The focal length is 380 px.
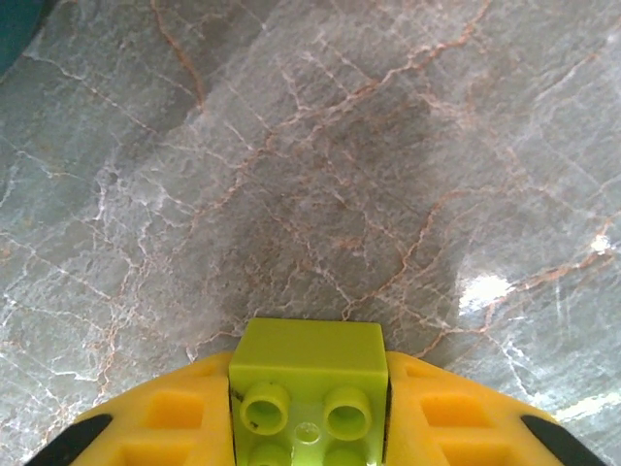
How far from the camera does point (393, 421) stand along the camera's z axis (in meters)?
0.073

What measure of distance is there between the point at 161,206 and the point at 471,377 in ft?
0.278

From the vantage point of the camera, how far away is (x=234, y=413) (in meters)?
0.078

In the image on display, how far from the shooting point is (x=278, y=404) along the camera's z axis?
7.3 centimetres

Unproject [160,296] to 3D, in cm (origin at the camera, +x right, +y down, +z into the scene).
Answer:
(-3.9, 1.7, 9.5)

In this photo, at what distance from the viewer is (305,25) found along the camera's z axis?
0.241 ft

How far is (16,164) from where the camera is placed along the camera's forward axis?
3.47 inches

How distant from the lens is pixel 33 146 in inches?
3.40

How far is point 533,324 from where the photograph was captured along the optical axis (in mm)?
87

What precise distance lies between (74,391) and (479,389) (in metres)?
0.107

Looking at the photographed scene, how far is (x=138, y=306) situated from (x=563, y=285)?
10.1 cm

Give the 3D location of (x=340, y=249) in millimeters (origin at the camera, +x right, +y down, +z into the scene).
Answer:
(6, 4, 86)

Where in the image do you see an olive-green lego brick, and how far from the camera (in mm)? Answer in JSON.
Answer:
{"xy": [309, 361], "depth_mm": 77}

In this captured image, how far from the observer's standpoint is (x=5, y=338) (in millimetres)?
104

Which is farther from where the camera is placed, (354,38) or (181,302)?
(181,302)

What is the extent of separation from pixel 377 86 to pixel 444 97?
0.044ft

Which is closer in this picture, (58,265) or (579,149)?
(579,149)
